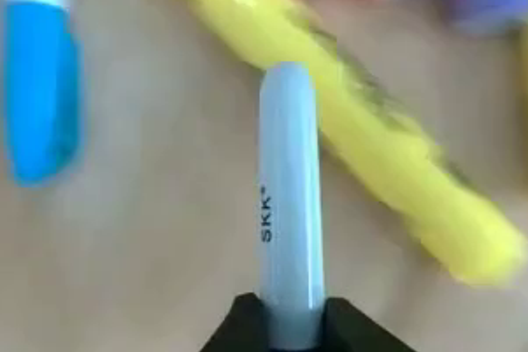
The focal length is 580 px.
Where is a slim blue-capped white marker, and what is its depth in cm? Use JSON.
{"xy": [39, 46], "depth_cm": 12.0}
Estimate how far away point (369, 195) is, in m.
0.143
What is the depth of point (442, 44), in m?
0.141
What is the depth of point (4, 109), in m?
0.122
